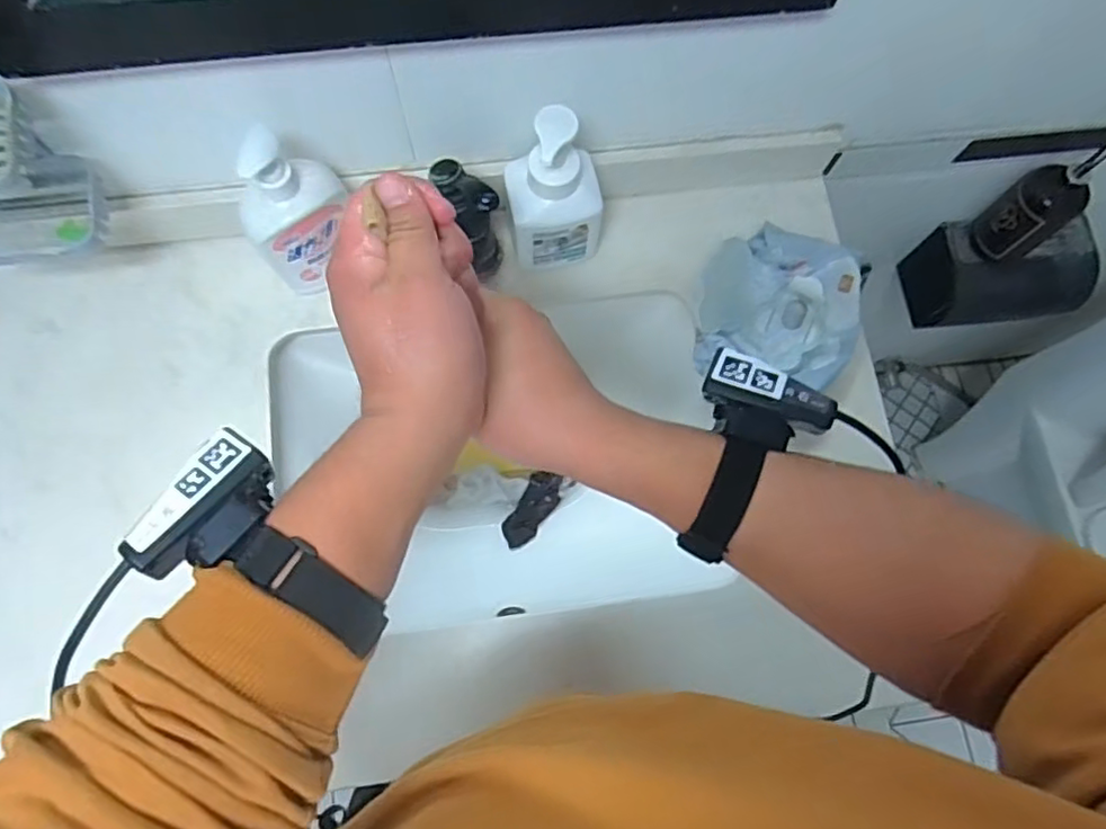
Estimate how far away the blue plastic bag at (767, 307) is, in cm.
69.6
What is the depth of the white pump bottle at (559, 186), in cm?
63.4
